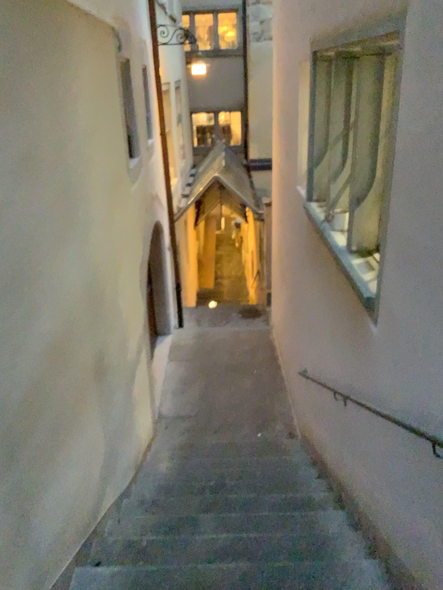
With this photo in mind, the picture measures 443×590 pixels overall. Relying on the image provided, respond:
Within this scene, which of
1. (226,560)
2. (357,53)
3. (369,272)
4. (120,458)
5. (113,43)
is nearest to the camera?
(226,560)

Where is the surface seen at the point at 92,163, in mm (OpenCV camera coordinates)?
(-799, -779, 3064)

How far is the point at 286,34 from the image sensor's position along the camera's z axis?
4852 mm

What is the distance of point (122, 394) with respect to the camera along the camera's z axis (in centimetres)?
378

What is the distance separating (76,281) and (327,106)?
2445mm

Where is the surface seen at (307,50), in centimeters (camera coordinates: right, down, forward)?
(76, -211, 436)

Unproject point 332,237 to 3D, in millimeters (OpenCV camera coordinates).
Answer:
(833, -382, 3670)

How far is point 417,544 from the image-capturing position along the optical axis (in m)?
2.09

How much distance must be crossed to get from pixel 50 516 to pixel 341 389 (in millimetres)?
2065

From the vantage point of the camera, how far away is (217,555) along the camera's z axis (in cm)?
261

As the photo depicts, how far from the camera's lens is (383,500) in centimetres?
253

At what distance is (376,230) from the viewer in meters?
2.98

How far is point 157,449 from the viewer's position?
4.99 m

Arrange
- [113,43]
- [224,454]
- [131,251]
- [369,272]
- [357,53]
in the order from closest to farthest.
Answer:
[369,272] < [357,53] < [113,43] < [131,251] < [224,454]

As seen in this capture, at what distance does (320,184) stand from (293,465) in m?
2.45

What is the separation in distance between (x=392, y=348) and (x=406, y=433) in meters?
0.41

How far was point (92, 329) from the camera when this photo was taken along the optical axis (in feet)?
9.63

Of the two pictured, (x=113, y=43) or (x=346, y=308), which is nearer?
(x=346, y=308)

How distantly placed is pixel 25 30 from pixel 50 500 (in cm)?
201

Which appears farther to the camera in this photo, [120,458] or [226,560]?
[120,458]

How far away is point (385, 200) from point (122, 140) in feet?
8.32

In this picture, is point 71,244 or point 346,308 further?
point 346,308

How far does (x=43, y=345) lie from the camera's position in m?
2.12
